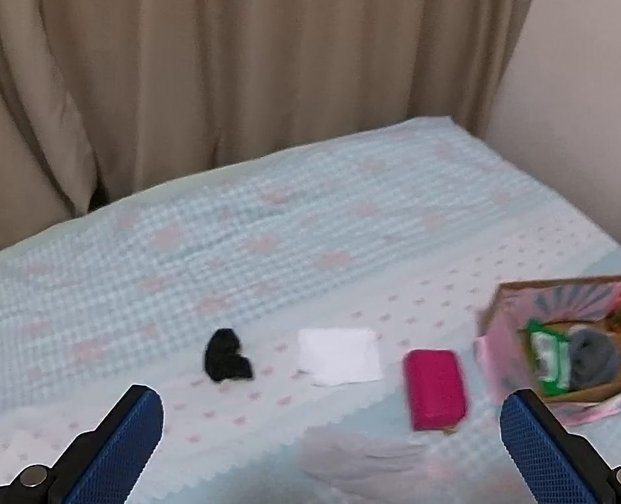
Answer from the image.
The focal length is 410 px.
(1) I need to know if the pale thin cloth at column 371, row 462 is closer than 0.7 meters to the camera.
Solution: yes
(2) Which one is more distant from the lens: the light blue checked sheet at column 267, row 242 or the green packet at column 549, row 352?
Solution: The light blue checked sheet sits farther back.
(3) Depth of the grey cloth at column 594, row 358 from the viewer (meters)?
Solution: I'd say 0.444 meters.
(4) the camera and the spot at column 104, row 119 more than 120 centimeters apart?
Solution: no
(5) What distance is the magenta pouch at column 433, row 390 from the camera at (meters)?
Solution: The magenta pouch at column 433, row 390 sits about 0.468 meters away.
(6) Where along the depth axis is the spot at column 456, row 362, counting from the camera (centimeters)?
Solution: The depth is 49.7 centimeters.
